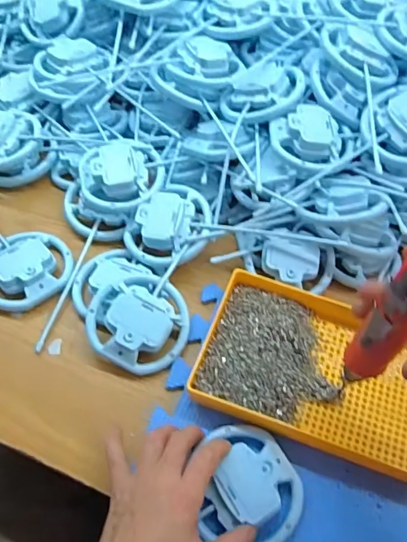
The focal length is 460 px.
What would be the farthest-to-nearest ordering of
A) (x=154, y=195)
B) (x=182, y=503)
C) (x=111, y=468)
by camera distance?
(x=154, y=195), (x=111, y=468), (x=182, y=503)

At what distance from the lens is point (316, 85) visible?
0.548 m

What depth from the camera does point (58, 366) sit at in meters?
0.488

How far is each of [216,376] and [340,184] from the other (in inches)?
10.08

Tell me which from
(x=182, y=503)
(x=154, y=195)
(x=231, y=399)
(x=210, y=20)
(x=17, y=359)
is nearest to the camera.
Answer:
(x=182, y=503)

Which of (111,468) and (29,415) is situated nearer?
(111,468)

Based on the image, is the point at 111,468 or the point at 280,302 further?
the point at 280,302

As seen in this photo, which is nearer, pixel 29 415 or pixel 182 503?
pixel 182 503

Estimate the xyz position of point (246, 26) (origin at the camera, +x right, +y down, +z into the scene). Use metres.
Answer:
(0.056, -0.314, 0.596)

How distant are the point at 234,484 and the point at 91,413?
0.159 meters

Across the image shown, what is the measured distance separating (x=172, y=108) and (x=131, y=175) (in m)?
0.142

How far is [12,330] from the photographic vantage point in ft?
1.672

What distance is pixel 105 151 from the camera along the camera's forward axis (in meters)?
0.557

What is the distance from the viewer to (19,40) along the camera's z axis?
2.337 ft

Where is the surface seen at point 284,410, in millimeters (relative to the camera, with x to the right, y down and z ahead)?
(78, 133, 439)

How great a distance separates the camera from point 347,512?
413 mm

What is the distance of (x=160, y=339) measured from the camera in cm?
47.2

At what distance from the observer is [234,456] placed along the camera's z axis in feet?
1.329

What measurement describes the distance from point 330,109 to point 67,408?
441 mm

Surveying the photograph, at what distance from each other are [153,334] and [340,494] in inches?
9.10

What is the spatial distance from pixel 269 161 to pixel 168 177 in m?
0.129

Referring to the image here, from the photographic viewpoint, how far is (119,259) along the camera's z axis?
0.538 meters

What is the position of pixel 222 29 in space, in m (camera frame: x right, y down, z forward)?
(0.025, -0.310, 0.596)
